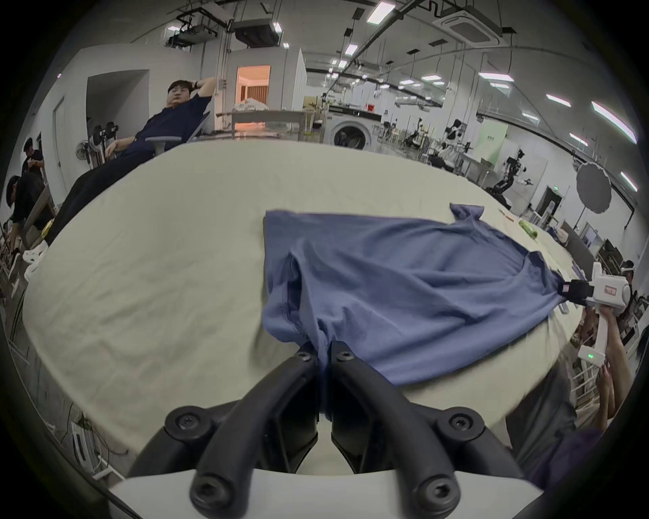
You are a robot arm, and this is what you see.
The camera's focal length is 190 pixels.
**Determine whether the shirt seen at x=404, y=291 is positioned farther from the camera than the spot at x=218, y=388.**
Yes.

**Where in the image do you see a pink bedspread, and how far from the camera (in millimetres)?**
I can't answer that: there isn't a pink bedspread in the photo.

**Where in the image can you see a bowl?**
I don't see the bowl anywhere in the frame.

